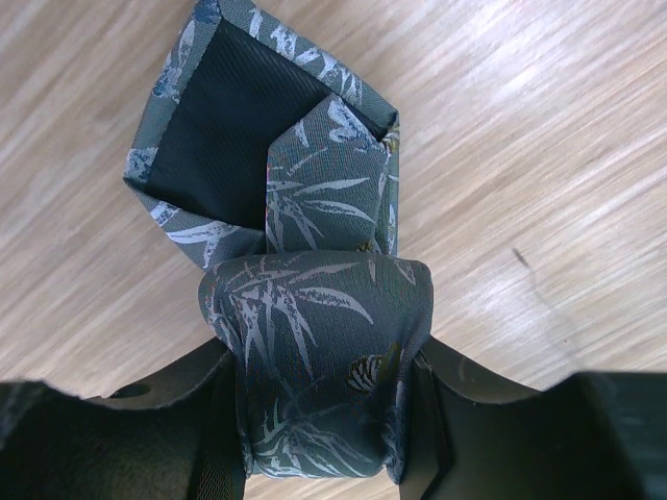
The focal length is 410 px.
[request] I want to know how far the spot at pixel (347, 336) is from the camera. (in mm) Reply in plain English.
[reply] From the viewpoint of this photo, the spot at pixel (347, 336) is 90 millimeters away.
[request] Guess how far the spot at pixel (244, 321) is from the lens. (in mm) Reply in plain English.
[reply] From the viewpoint of this photo, the spot at pixel (244, 321) is 93 millimeters away.
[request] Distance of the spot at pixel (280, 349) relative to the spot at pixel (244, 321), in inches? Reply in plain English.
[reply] The real-world distance between the spot at pixel (244, 321) and the spot at pixel (280, 349) is approximately 0.4 inches.
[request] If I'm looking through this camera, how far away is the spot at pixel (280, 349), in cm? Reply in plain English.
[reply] Relative to the camera, the spot at pixel (280, 349) sits at a depth of 9.1 centimeters.
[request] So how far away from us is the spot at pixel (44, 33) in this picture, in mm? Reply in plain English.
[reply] The spot at pixel (44, 33) appears at a camera distance of 97 millimeters.
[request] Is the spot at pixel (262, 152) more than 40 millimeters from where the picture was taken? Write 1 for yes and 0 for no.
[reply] 1
